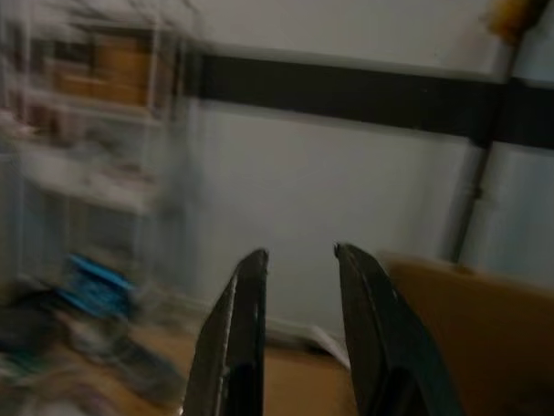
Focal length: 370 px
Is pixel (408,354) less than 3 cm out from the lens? no
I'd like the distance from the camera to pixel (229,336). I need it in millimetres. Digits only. 69
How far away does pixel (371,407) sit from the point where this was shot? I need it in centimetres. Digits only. 7.1
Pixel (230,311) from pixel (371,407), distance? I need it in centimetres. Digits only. 3.3
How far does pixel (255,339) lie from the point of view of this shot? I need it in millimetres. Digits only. 70
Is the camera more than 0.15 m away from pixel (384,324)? no
